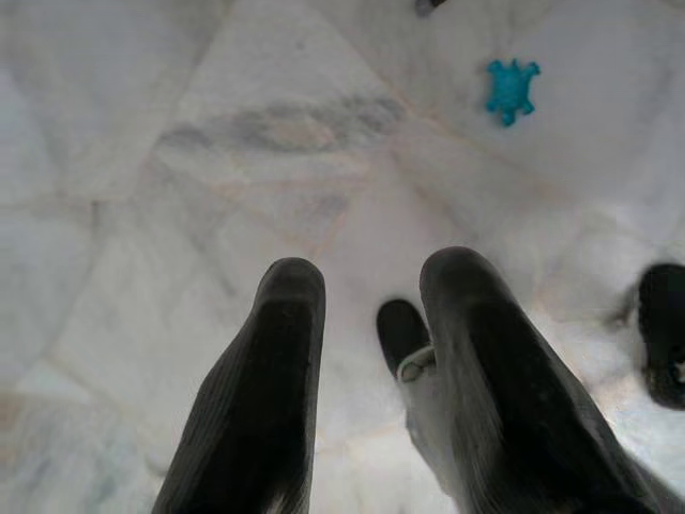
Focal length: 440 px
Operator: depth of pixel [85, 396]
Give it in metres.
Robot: The camera is 0.693 m from pixel [85, 396].
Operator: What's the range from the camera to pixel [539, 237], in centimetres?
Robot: The depth is 61.6 cm.
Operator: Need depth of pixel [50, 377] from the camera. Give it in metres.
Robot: 0.699 m.
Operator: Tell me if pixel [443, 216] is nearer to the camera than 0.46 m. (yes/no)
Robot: no
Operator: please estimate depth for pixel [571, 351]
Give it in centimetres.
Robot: Around 61.8 cm.
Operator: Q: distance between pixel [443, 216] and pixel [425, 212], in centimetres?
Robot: approx 2.7 cm
